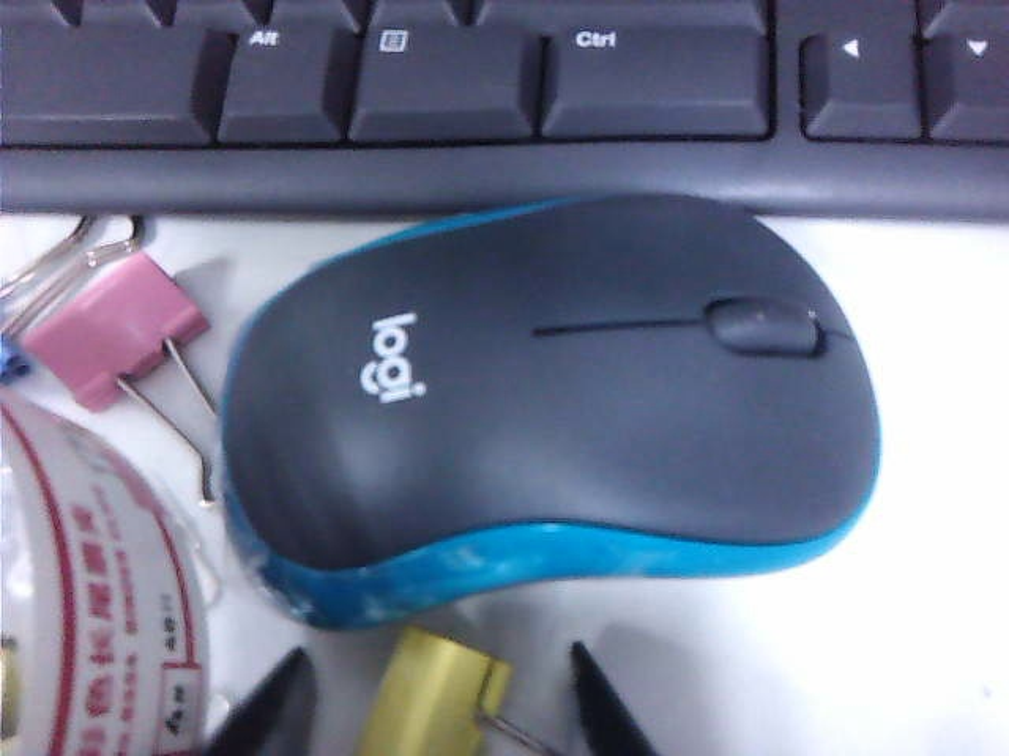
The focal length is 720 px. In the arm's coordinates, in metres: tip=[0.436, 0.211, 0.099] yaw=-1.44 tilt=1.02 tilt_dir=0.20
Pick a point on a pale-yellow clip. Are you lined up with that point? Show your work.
Pale-yellow clip: at (434, 693)
Going straight down, the gripper lands at: (446, 654)
Error right in the image: about -0.002 m
Error up in the image: about -0.005 m
Image right, in the arm's axes = (cos(yaw), sin(yaw)) = (cos(-1.44), sin(-1.44)) = (0.130, -0.991)
Image up, in the arm's axes = (-sin(yaw), cos(yaw)) = (0.991, 0.130)
Move = error right * image right + error up * image up = -0.002 * (0.130, -0.991) + (-0.005) * (0.991, 0.130) = (-0.005, 0.001) m
Goal = tip + move = (0.436, 0.211) + (-0.005, 0.001) = (0.431, 0.212) m
Length of the move = sqrt((-0.005)^2 + 0.001^2) = 0.005 m
Lined up (within 0.02 m)? 0.005 < 0.02, so yes
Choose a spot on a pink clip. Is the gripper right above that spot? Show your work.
Pink clip: at (115, 331)
Going straight down, the gripper lands at: (446, 654)
Error right in the image: about -0.064 m
Error up in the image: about 0.053 m
Image right, in the arm's axes = (cos(yaw), sin(yaw)) = (cos(-1.44), sin(-1.44)) = (0.130, -0.991)
Image up, in the arm's axes = (-sin(yaw), cos(yaw)) = (0.991, 0.130)
Move = error right * image right + error up * image up = -0.064 * (0.130, -0.991) + 0.053 * (0.991, 0.130) = (0.044, 0.070) m
Goal = tip + move = (0.436, 0.211) + (0.044, 0.070) = (0.480, 0.281) m
Length of the move = sqrt(0.044^2 + 0.070^2) = 0.083 m
Lined up (within 0.02 m)? 0.083 >= 0.02, so no
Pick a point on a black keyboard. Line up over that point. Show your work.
Black keyboard: at (475, 95)
Going straight down, the gripper lands at: (446, 654)
Error right in the image: about 0.002 m
Error up in the image: about 0.089 m
Image right, in the arm's axes = (cos(yaw), sin(yaw)) = (cos(-1.44), sin(-1.44)) = (0.130, -0.991)
Image up, in the arm's axes = (-sin(yaw), cos(yaw)) = (0.991, 0.130)
Move = error right * image right + error up * image up = 0.002 * (0.130, -0.991) + 0.089 * (0.991, 0.130) = (0.088, 0.010) m
Goal = tip + move = (0.436, 0.211) + (0.088, 0.010) = (0.524, 0.221) m
Length of the move = sqrt(0.088^2 + 0.010^2) = 0.089 m
Lined up before moving (within 0.02 m)? 0.089 >= 0.02, so no
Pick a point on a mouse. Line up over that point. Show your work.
Mouse: at (552, 410)
Going straight down, the gripper lands at: (446, 654)
Error right in the image: about 0.015 m
Error up in the image: about 0.025 m
Image right, in the arm's axes = (cos(yaw), sin(yaw)) = (cos(-1.44), sin(-1.44)) = (0.130, -0.991)
Image up, in the arm's axes = (-sin(yaw), cos(yaw)) = (0.991, 0.130)
Move = error right * image right + error up * image up = 0.015 * (0.130, -0.991) + 0.025 * (0.991, 0.130) = (0.027, -0.012) m
Goal = tip + move = (0.436, 0.211) + (0.027, -0.012) = (0.463, 0.199) m
Length of the move = sqrt(0.027^2 + (-0.012)^2) = 0.030 m
Lined up before moving (within 0.02 m)? 0.030 >= 0.02, so no
